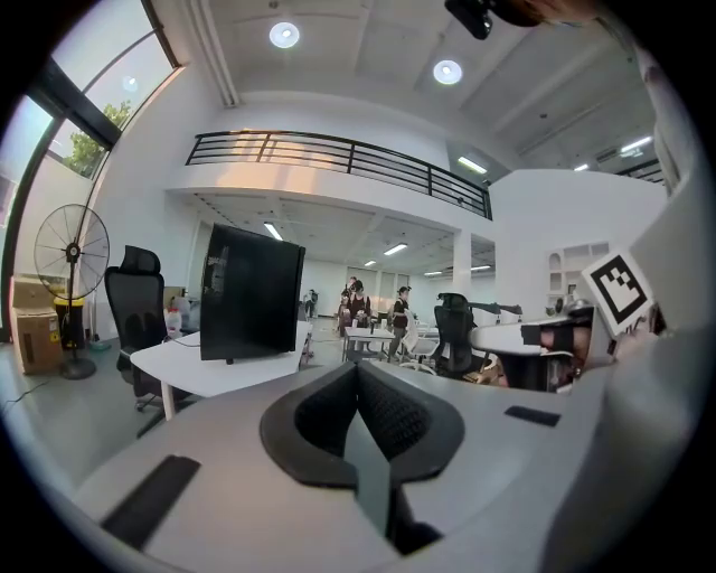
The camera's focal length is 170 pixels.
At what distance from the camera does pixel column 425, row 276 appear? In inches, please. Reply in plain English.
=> The distance from the camera to pixel column 425, row 276 is 223.0 inches.
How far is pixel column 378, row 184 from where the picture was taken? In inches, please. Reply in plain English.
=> From the viewpoint of this photo, pixel column 378, row 184 is 94.6 inches away.
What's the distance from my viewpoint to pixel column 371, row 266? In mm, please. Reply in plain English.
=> Pixel column 371, row 266 appears at a camera distance of 5690 millimetres.
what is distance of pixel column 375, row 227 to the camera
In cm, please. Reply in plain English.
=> In this image, the depth of pixel column 375, row 227 is roughly 359.2 centimetres.
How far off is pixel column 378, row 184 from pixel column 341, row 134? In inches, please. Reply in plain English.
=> Measured point to point, pixel column 341, row 134 and pixel column 378, row 184 are 55.2 inches apart.
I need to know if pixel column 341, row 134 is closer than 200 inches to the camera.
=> Yes
